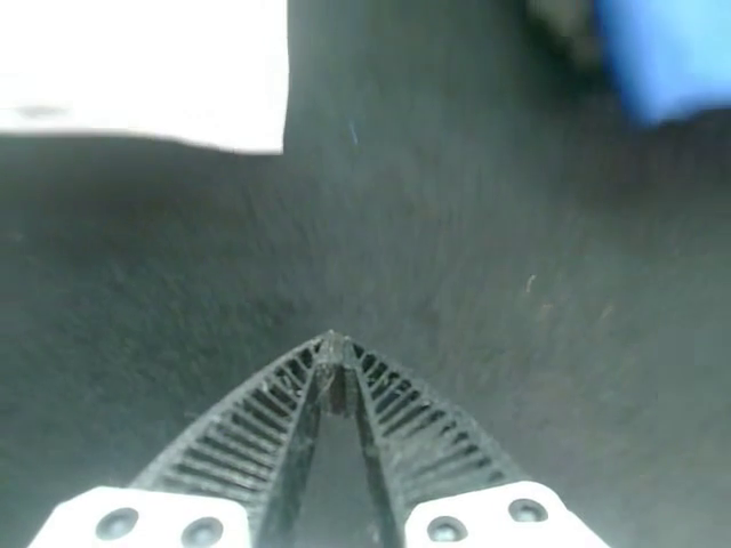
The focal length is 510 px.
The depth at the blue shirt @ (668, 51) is 14.1 cm.
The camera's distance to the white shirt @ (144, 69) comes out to 16.7 cm.
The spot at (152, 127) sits 16.4 cm from the camera.
